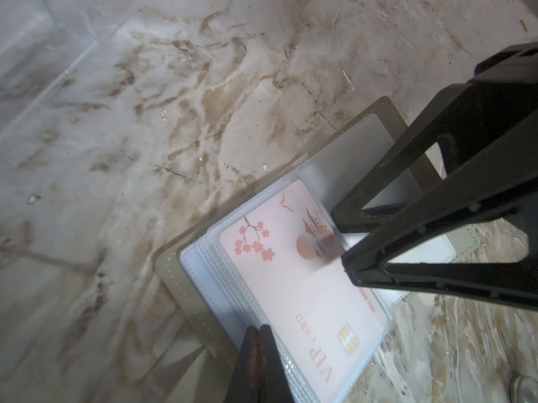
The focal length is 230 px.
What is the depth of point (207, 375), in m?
0.10
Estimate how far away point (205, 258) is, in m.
0.10
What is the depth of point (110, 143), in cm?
10.4
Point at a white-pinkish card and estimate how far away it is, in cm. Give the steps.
Pixel: (283, 247)
Opposite edges: (259, 206), (359, 370)
Size in pixels = √((359 − 259)² + (370 − 206)²) = 192 px
Physical size ≈ 9.1 cm
Distance = focal length × physical size / size in pixels = 230 × 9.1 / 192 = 10.9 cm
